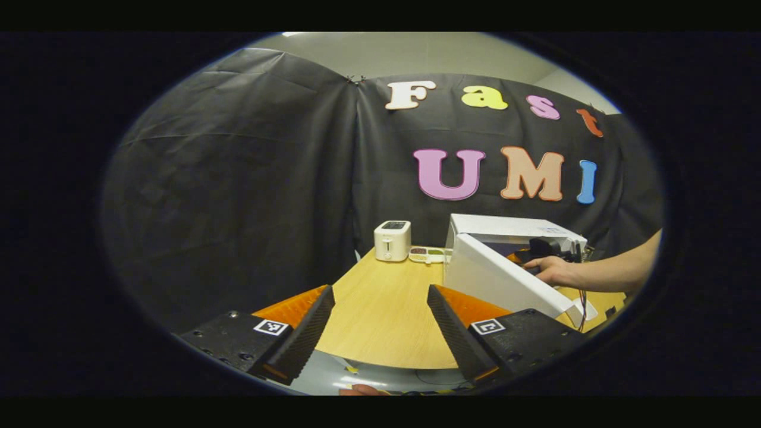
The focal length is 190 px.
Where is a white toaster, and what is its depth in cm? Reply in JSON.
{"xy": [392, 240], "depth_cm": 72.0}
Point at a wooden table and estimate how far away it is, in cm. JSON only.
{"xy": [380, 309], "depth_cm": 47.7}
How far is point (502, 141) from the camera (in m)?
0.678
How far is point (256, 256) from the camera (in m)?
0.540
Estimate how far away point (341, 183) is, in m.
0.880
